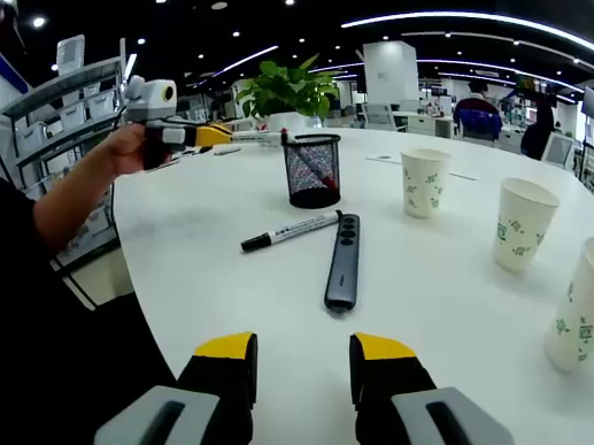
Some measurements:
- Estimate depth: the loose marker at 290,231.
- 11.2 inches
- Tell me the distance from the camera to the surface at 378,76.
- 176.8 inches
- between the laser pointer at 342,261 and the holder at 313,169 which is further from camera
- The holder
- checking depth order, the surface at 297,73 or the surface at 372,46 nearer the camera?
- The surface at 297,73
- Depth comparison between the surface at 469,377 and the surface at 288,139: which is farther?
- The surface at 288,139
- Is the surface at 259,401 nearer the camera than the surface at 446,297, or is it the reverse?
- The surface at 259,401
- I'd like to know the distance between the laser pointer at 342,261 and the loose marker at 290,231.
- 3.5 inches
